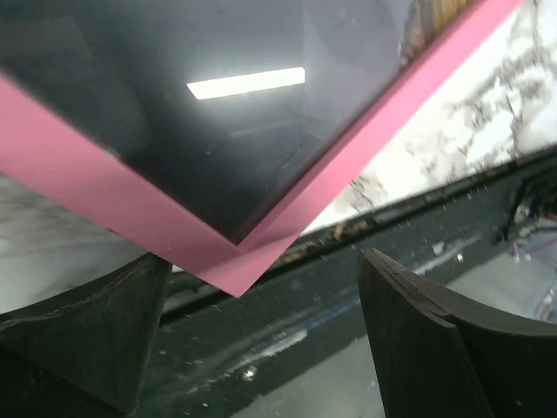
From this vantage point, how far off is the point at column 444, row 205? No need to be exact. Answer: 28 cm
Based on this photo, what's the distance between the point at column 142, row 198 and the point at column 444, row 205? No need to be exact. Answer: 25 cm
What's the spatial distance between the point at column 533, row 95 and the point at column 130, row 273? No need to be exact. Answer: 32 cm
